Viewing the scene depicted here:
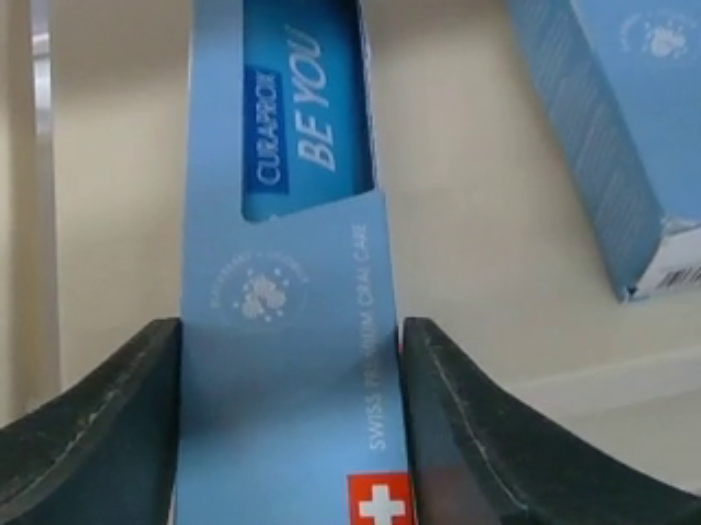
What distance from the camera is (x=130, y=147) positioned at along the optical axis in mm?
202

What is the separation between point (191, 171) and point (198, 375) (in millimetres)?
41

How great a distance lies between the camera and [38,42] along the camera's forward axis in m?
0.221

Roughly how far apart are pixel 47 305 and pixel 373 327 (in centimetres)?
8.3

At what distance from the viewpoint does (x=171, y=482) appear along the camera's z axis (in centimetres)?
13.1

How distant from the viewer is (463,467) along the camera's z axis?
3.40 inches

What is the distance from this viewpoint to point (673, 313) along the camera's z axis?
18.3 cm

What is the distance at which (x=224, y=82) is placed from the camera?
6.70 inches

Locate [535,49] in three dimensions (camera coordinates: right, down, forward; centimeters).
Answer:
(4.3, -4.9, 19.8)

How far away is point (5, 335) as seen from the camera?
18.0cm

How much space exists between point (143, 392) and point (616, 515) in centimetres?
6.5

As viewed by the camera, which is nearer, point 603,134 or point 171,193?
point 603,134

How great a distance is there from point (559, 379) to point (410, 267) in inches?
1.51

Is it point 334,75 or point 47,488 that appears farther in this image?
point 334,75

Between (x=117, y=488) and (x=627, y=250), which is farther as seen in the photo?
(x=627, y=250)

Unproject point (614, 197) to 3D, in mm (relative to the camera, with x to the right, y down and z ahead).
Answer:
(53, -13, 175)

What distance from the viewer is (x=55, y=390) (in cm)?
18.1

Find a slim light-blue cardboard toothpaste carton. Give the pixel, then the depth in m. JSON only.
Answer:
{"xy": [288, 134], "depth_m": 0.167}
